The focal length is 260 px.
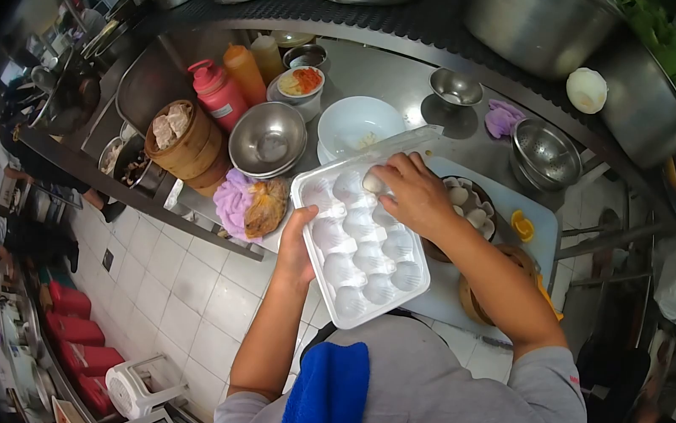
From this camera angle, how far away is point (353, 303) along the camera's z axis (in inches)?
14.96

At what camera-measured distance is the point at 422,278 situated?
0.389 meters

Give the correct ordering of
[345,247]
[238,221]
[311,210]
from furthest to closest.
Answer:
[238,221] → [345,247] → [311,210]

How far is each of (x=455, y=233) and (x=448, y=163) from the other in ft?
1.065

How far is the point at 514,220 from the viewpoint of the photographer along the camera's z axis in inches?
19.38

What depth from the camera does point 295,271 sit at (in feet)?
1.118

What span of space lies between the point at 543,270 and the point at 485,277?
0.339 m

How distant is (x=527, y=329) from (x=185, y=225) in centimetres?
85.9

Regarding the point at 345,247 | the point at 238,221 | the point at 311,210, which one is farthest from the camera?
the point at 238,221

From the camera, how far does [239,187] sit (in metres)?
0.557

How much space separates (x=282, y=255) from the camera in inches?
13.07

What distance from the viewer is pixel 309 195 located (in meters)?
0.384

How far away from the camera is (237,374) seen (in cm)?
30.8

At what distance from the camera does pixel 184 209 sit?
0.924 meters

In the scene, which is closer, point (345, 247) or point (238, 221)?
point (345, 247)

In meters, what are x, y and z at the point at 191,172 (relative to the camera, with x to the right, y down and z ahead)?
(-0.310, -0.084, 0.486)

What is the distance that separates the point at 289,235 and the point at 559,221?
0.671 meters

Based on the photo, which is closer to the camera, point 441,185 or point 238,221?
point 441,185

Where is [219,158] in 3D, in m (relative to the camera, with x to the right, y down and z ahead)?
(-0.258, -0.115, 0.518)

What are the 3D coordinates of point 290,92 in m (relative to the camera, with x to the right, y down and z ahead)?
(-0.113, -0.279, 0.559)

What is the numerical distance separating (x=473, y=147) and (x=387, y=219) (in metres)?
0.375

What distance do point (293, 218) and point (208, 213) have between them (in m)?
0.378
